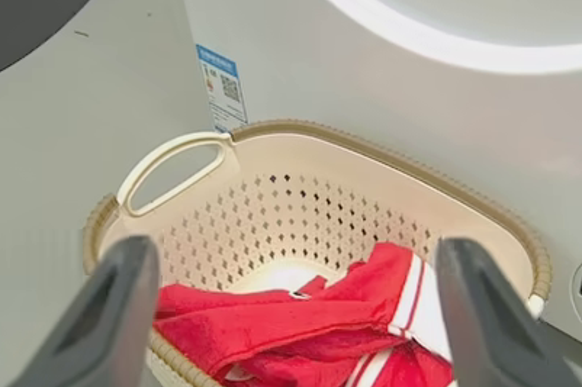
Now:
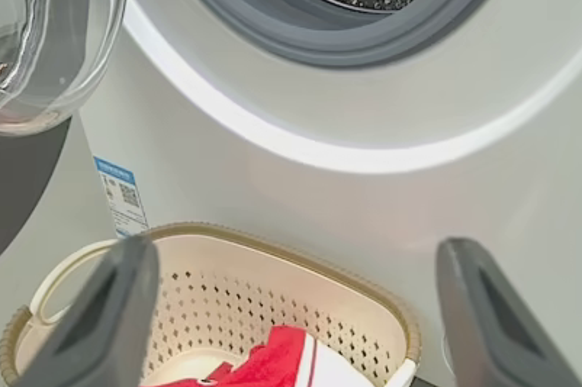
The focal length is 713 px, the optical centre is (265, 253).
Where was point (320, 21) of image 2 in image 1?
out of view
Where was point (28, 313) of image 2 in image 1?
[114, 202]
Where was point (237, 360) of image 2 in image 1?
[333, 275]
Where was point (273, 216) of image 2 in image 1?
[386, 118]
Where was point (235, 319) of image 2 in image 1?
[334, 231]
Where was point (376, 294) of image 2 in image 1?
[501, 217]
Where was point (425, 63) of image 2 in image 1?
out of view
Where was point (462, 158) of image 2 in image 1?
out of view
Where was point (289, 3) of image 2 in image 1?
out of view
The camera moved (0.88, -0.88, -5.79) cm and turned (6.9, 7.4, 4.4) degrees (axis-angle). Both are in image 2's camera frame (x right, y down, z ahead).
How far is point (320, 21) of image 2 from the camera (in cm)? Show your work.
Same point in image 1: out of view, so can't triangulate
Estimated depth: about 52.5 cm
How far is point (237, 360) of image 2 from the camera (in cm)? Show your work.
Same point in image 1: (333, 275)
Lens distortion: small
Without the rotation = (333, 275) rotated by (-6.9, -7.4, -4.4) degrees = (246, 360)
Disparity in x = 246 - 237 = 9 px, too small to triangulate
Estimated depth: about 65.9 cm
